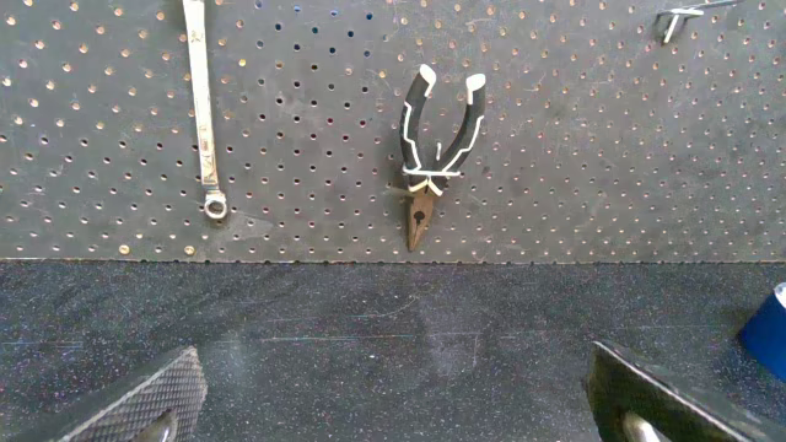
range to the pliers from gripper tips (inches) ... 9.1
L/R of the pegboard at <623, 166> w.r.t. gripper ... right
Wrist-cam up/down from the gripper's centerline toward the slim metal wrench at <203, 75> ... up
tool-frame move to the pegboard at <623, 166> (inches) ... right 8.1, then down 1.8, then forward 11.8
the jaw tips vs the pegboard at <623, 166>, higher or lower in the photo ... lower
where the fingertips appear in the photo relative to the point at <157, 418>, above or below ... above
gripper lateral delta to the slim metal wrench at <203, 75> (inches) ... left 5.7
